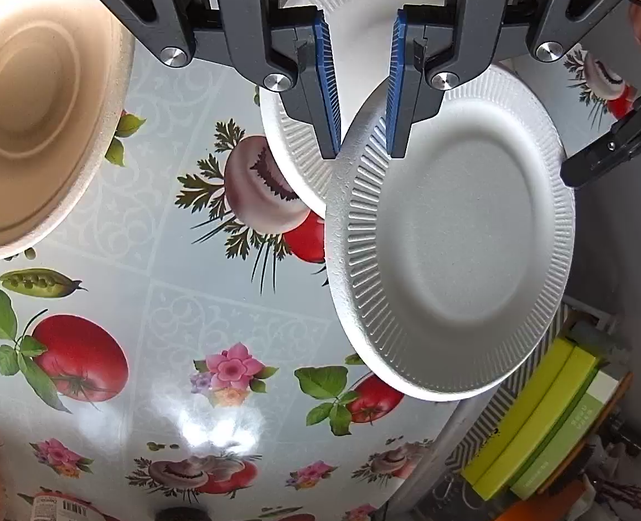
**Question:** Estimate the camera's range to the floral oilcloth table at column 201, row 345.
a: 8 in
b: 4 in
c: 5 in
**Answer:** a: 8 in

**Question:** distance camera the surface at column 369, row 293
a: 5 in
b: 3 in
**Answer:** a: 5 in

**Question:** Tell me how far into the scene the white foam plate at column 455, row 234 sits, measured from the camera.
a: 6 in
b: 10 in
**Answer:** a: 6 in

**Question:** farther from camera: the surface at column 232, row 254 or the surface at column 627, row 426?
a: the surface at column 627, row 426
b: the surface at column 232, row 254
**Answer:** a: the surface at column 627, row 426

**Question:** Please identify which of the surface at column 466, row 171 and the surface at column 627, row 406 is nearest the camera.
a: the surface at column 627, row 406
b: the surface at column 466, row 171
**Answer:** b: the surface at column 466, row 171

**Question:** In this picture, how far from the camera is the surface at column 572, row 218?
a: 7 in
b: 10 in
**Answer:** a: 7 in

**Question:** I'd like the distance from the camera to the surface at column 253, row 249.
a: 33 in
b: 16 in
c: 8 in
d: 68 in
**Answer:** c: 8 in

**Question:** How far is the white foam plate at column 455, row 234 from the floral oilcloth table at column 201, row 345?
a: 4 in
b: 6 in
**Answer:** b: 6 in

